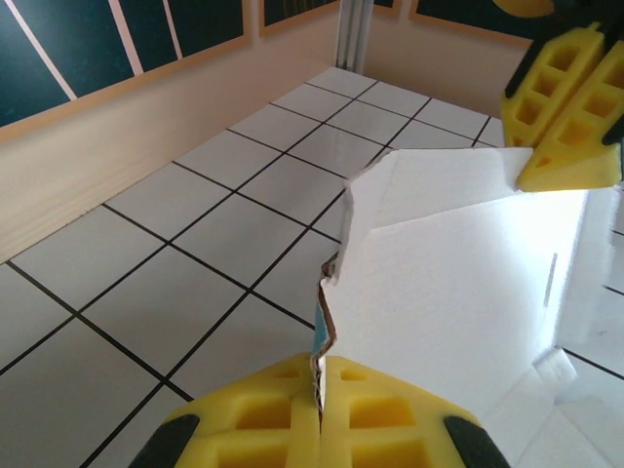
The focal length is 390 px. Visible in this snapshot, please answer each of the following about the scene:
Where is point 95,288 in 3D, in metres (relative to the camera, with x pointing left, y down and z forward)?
(0.186, 0.045, 0.331)

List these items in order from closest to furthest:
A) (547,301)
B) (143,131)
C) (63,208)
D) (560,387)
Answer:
(547,301)
(560,387)
(63,208)
(143,131)

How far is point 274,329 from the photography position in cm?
31.6

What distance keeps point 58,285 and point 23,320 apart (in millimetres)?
38

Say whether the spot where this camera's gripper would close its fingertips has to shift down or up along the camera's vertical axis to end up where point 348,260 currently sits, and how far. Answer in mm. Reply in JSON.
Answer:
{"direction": "up", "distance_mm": 27}

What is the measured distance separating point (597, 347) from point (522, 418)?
0.389 ft

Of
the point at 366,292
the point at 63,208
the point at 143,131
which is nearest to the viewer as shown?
the point at 366,292

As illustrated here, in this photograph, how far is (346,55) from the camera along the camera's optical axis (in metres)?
0.712

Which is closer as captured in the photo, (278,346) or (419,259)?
(419,259)

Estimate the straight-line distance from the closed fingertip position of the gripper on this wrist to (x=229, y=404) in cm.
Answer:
3.0

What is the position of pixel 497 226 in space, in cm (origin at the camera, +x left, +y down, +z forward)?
(-8.6, -0.4, 17.5)

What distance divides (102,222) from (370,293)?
35.1 centimetres

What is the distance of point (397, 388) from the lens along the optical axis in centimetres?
7.4

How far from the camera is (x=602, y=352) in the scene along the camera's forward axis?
1.053ft

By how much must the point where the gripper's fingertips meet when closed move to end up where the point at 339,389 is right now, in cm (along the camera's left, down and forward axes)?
(-0.4, -0.5, -2.0)

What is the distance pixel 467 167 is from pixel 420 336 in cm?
6.8

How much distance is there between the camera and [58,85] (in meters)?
0.322

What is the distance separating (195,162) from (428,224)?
0.393 metres

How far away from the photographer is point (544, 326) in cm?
26.6

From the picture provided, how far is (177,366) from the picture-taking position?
0.945 feet

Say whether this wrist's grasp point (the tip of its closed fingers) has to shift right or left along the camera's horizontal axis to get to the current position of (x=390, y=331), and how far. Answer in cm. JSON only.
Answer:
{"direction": "right", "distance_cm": 2.7}

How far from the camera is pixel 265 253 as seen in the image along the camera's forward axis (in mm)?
374

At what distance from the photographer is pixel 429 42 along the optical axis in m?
0.645

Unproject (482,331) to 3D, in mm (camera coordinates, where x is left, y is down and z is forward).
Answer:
(-88, 49, 197)

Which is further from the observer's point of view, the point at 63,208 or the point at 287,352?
the point at 63,208

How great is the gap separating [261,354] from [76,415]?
131mm

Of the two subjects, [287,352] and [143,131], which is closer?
[287,352]
